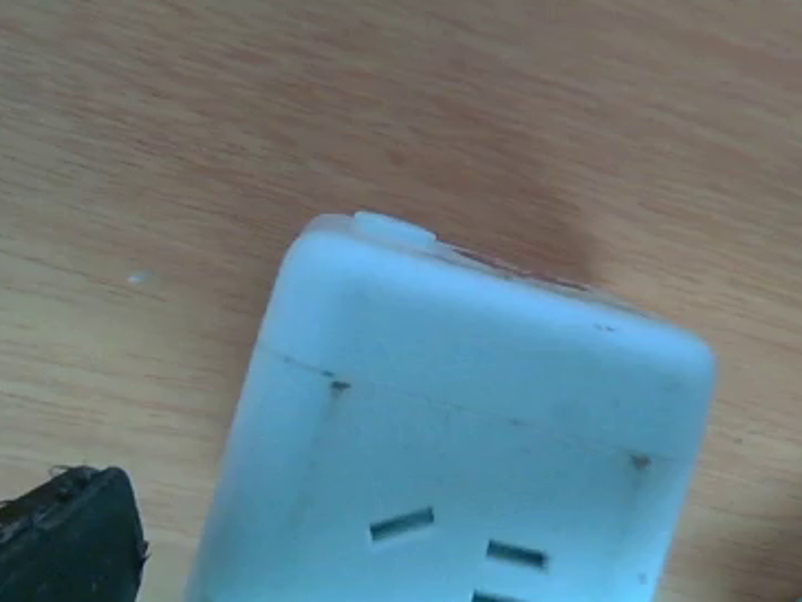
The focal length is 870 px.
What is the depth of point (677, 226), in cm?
16.2
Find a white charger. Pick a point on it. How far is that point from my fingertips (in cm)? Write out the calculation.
Where the fingertips would meet: at (494, 521), depth ≈ 9.5 cm
White charger: at (463, 444), depth ≈ 9.8 cm
Ahead = object depth - fingertip depth = 9.8 - 9.5 = 0.3 cm
Right of the fingertips ≈ -0.3 cm
Down from the fingertips ≈ -0.8 cm
Total distance = √(ahead² + right² + down²) = √(0.3² + (-0.3)² + (-0.8)²) = 0.9 cm
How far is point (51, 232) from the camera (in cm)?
14.4
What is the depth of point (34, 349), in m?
0.145
